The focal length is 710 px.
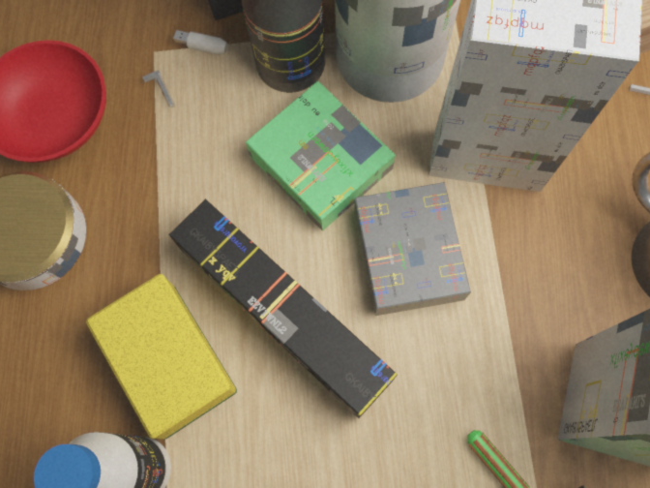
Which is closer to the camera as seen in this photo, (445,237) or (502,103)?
(502,103)

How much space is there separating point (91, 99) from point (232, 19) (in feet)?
0.44

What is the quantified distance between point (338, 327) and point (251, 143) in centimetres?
15.5

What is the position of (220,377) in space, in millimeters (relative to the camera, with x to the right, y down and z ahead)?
(-70, 88, 470)

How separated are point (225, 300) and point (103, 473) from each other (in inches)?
6.88

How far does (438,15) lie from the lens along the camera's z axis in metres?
0.47

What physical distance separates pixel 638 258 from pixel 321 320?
9.21 inches

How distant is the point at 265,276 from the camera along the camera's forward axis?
1.586 feet

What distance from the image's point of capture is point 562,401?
49.8 cm

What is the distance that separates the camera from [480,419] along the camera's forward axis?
1.620 feet

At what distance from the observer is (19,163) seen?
56.1 cm

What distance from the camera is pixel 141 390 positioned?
469 mm

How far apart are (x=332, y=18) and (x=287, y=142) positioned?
13.4 cm

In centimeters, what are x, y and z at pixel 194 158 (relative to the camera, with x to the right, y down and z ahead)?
(-10.2, -6.7, 55.5)

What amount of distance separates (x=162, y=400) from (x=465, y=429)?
208mm

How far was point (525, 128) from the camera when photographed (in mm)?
447

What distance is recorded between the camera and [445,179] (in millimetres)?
545

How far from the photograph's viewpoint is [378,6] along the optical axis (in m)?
0.45

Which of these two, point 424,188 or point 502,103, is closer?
point 502,103

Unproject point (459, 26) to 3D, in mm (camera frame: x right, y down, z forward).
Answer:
(111, -179, 585)
